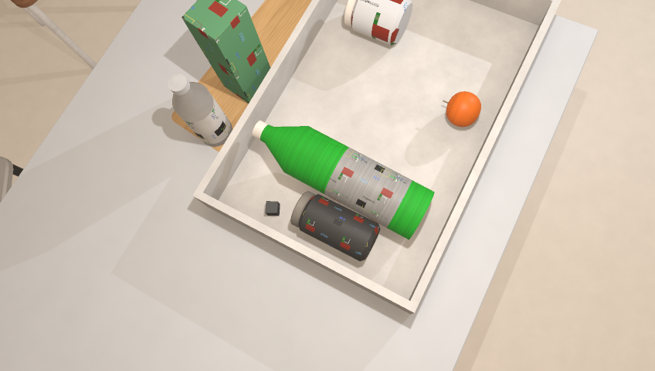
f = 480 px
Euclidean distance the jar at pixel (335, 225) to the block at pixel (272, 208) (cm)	12.9
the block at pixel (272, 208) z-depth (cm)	82.5
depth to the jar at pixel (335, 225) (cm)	75.8
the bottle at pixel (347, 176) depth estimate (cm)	74.6
